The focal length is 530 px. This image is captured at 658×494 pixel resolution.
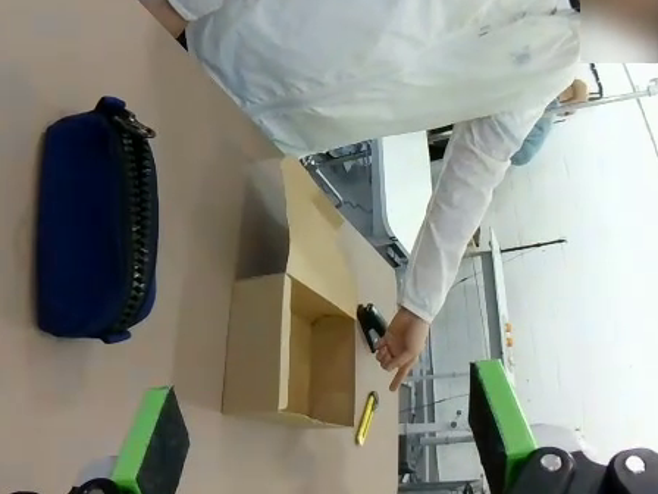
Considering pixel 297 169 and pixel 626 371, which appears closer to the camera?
pixel 297 169

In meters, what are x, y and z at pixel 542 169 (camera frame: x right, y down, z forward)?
(1.976, -0.703, 4.600)

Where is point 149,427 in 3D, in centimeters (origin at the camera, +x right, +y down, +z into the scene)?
(-4.4, 4.4, 12.0)

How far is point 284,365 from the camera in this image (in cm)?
64.5

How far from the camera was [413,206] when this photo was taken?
168.4cm

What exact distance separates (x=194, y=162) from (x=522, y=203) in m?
4.402

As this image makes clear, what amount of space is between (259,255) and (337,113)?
0.837 feet

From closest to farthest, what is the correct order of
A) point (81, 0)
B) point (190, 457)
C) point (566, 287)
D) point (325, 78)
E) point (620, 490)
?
point (620, 490) < point (81, 0) < point (190, 457) < point (325, 78) < point (566, 287)

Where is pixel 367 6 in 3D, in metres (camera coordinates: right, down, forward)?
(0.053, -0.317, 0.652)

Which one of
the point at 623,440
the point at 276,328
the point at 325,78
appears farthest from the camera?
the point at 623,440

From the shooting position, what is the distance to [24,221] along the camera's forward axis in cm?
42.3

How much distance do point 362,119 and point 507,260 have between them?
398.2 cm

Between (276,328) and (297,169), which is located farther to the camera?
(297,169)

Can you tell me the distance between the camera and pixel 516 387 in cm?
413.1

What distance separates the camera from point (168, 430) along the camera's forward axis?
5.08 inches

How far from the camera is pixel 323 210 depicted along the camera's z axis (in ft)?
2.939

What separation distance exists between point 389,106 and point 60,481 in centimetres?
68.3

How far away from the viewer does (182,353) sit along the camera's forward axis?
0.603 meters

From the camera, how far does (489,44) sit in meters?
0.708

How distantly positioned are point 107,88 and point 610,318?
433.6cm

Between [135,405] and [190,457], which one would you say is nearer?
[135,405]

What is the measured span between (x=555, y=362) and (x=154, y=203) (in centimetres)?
424.5

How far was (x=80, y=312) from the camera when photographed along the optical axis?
1.338ft
